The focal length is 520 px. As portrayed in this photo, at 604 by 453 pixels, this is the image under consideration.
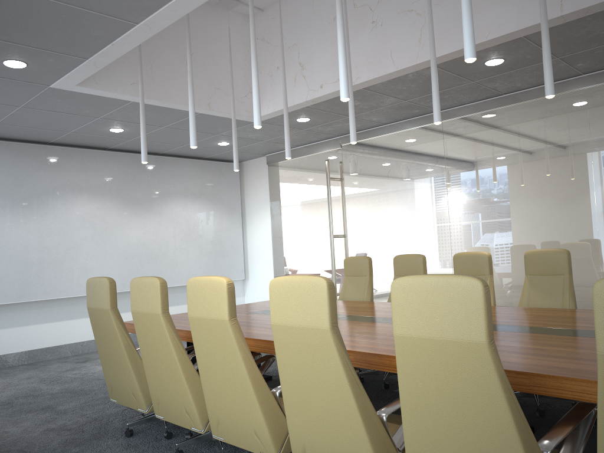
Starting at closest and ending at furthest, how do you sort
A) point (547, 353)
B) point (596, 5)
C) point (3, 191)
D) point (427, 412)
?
point (427, 412)
point (547, 353)
point (596, 5)
point (3, 191)

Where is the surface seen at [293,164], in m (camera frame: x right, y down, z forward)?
(-0.17, -1.20, 10.19)

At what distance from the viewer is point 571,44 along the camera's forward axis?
5.44 m

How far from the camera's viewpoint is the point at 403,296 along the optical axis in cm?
224

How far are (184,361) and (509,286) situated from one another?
510 cm

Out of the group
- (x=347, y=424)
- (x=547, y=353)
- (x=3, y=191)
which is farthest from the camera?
(x=3, y=191)

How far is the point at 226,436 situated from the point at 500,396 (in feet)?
6.88

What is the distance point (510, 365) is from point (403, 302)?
815mm

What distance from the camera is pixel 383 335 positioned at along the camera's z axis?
3.71 metres

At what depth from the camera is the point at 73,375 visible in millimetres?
7135

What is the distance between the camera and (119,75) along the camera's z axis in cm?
618

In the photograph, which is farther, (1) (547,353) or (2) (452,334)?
(1) (547,353)

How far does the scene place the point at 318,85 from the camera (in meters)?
6.76

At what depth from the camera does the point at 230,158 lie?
1085 centimetres

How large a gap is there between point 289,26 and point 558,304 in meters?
4.83

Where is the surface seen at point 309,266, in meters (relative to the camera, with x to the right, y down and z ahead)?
(0.15, 0.75, 9.90)

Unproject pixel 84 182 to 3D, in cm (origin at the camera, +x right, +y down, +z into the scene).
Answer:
(-366, -74, 882)

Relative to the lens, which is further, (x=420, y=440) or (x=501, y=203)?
(x=501, y=203)

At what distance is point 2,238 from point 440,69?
6.67 metres

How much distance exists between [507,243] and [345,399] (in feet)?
17.6

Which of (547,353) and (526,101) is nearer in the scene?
(547,353)

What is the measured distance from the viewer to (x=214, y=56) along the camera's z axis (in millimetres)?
7206

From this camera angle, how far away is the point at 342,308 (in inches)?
215
